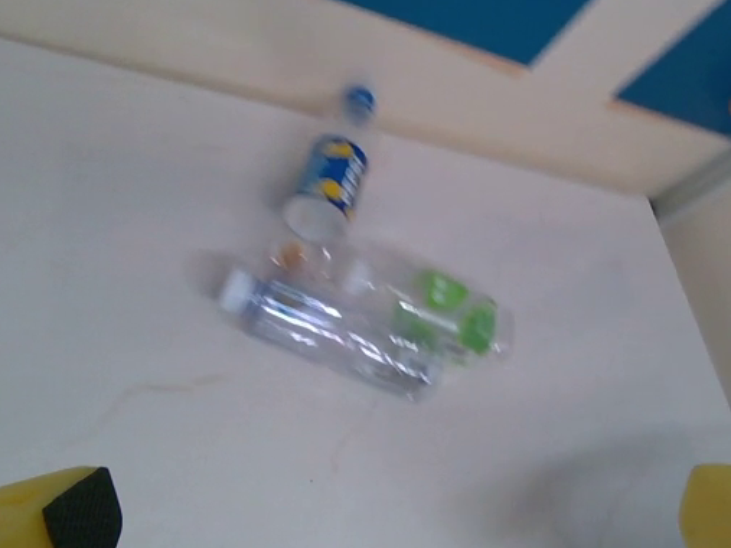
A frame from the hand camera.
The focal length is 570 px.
Would a person carrying the white-capped bottle at (x=316, y=325) over to the green-labelled bottle at (x=446, y=320) have to move it toward the right or the left side of the photo?
right
To bring the green-labelled bottle at (x=446, y=320) to the blue-labelled bottle at (x=330, y=176), should the robot move it toward the left or the right side of the image?
left
Which vertical direction in the frame gets the blue-labelled bottle at (x=330, y=176) over to the white-capped bottle at (x=316, y=325)?
down
which way does the blue-labelled bottle at (x=330, y=176) move in the image to get to the green-labelled bottle at (x=446, y=320), up or down?
down
